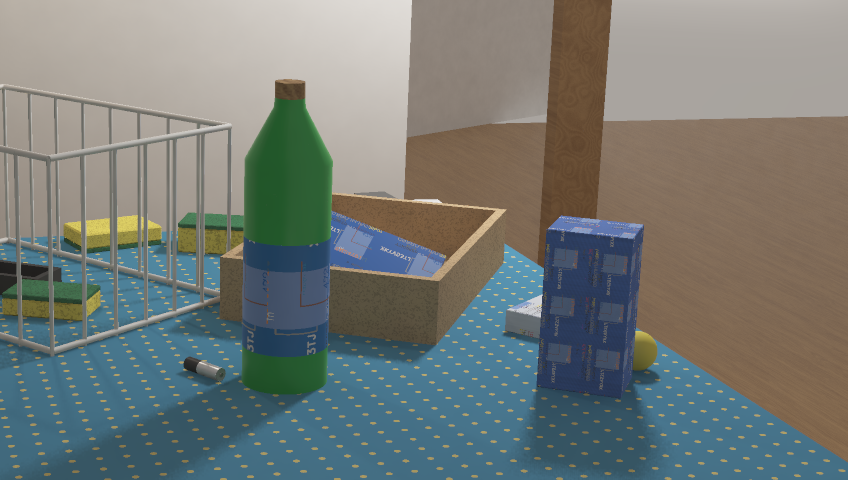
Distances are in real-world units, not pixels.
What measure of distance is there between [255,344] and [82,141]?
53.7 centimetres

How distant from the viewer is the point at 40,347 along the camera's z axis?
1.597 metres

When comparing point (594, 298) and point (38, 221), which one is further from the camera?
point (38, 221)

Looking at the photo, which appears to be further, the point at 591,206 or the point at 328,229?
the point at 591,206

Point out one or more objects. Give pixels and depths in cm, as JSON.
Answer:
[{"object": "bottle", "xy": [286, 250], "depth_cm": 147.1}]

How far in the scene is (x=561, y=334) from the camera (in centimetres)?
154.1

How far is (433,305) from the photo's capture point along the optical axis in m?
1.672

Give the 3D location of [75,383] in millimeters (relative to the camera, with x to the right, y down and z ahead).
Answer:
(-353, 145, 1514)

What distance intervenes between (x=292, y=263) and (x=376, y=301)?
9.08 inches

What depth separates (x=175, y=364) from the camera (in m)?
1.583

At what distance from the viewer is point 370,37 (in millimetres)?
2492

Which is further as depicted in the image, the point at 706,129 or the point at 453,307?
the point at 706,129

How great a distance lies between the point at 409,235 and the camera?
205.2 cm

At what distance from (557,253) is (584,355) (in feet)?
0.361

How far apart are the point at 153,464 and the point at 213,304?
489 mm

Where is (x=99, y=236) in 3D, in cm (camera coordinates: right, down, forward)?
(-43.4, -0.5, 200.0)

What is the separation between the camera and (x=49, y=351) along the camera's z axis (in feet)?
5.215

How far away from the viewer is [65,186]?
238.0cm
